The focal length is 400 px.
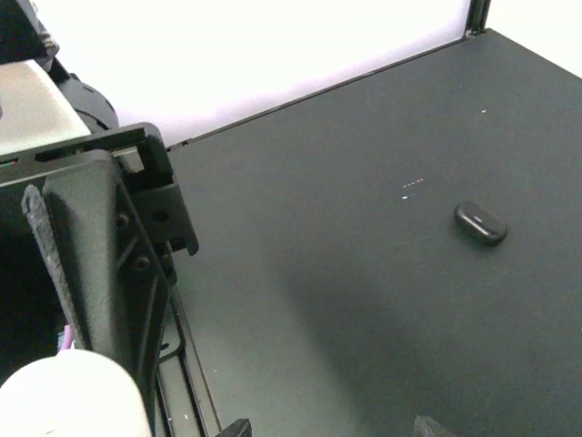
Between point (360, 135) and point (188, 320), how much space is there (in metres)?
0.365

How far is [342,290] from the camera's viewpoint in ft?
1.453

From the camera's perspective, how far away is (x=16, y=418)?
0.107 meters

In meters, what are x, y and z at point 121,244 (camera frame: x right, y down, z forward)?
(-0.060, 0.009, 0.145)

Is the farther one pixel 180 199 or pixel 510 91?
pixel 510 91

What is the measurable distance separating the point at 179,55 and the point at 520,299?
23.20 inches

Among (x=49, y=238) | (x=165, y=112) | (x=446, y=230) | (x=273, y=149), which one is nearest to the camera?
(x=49, y=238)

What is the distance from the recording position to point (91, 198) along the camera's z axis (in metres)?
0.133

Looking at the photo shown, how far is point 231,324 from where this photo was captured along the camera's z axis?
43.8 centimetres

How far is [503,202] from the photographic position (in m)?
0.486

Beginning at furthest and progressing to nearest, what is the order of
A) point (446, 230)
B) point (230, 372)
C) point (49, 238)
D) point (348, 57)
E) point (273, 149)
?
point (348, 57) → point (273, 149) → point (446, 230) → point (230, 372) → point (49, 238)

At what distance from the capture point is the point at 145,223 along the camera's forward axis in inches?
6.52

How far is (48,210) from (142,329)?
49mm

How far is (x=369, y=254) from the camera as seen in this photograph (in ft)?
1.535

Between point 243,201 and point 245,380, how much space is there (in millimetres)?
242

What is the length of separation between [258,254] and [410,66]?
0.465 m

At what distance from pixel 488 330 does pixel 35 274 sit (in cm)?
39.2

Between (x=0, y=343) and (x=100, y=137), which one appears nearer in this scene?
(x=0, y=343)

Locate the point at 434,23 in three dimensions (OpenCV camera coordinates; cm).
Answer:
(29.3, -39.9, 78.1)

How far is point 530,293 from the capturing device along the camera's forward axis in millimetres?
405

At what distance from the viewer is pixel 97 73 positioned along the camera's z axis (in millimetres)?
603

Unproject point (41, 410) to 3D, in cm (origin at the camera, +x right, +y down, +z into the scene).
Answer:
(-6.5, 5.0, 10.7)

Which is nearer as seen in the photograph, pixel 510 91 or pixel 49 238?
pixel 49 238
